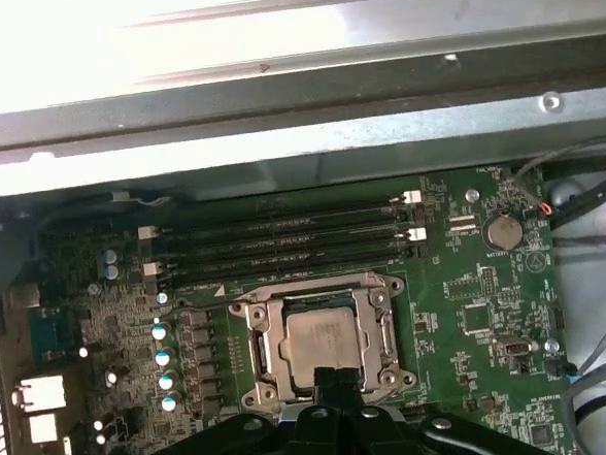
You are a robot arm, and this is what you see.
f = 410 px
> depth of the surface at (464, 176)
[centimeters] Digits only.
24.0
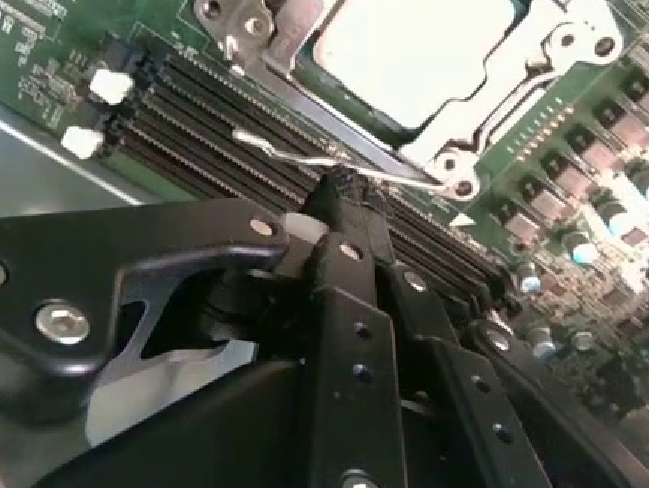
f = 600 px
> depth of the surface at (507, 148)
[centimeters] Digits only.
18.4
